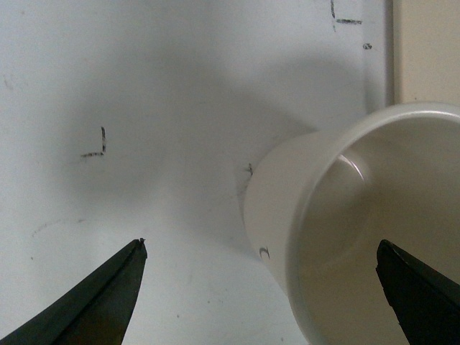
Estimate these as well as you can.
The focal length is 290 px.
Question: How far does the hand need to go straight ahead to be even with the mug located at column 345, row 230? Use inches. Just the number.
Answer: 2.3

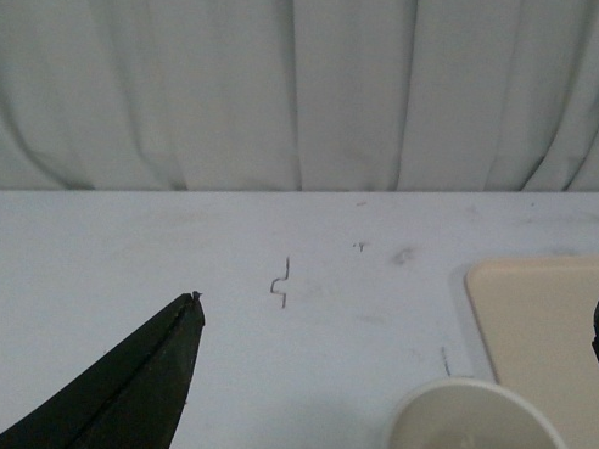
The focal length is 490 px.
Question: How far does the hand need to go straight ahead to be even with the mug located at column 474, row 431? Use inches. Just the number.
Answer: 4.0

